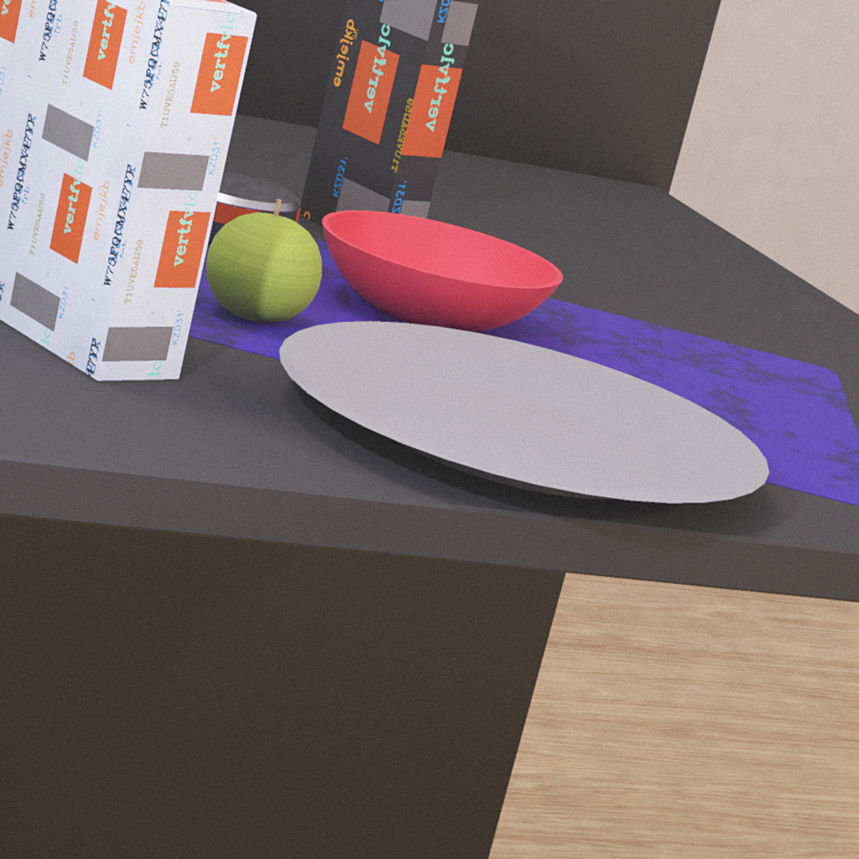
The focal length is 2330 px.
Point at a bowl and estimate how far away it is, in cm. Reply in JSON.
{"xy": [441, 257], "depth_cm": 152.8}
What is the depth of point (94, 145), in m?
1.175
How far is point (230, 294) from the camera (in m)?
1.334
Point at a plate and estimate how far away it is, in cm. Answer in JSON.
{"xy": [523, 413], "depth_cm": 129.4}
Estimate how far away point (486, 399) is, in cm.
130.5
